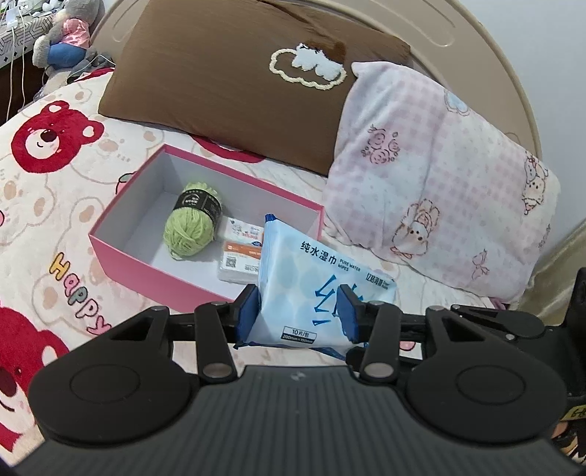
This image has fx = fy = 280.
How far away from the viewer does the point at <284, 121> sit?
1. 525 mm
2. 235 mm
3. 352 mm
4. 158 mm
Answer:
1
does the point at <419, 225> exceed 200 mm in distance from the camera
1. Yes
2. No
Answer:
1
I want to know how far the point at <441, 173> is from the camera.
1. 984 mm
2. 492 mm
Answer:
2
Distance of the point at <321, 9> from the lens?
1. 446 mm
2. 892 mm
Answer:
1
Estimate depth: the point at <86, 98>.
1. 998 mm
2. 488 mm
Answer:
2
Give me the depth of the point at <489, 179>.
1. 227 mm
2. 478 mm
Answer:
2
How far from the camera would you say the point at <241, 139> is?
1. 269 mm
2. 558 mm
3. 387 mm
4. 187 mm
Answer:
2
